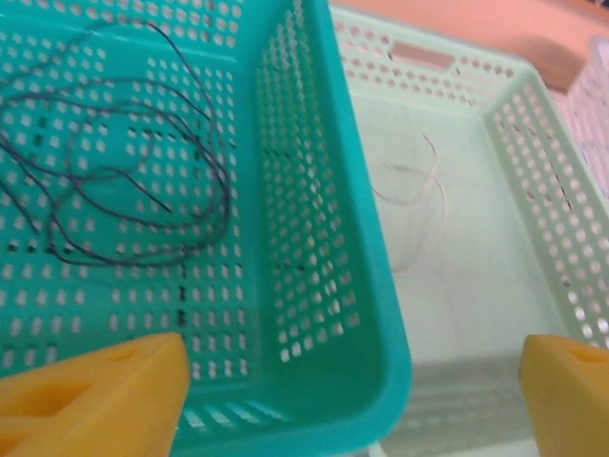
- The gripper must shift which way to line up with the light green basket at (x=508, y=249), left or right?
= right
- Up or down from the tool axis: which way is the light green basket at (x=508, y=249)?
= down
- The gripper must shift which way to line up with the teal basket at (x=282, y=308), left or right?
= left
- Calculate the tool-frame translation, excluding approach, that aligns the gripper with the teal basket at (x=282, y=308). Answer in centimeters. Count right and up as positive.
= -4.2, -10.5
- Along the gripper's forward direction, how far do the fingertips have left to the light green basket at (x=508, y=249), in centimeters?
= 27.0
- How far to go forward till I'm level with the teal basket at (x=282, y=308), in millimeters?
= 135
